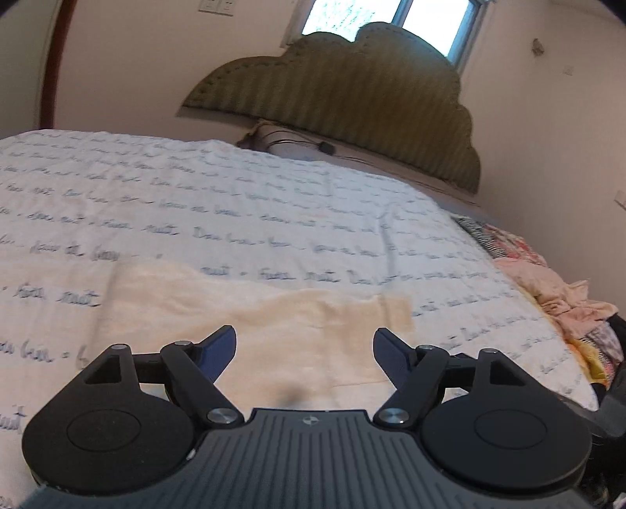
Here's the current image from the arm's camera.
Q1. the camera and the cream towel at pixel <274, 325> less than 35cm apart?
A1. Yes.

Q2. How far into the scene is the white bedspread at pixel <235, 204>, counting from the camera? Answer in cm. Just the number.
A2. 44.5

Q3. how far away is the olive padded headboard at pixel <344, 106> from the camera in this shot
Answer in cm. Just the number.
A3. 139.2

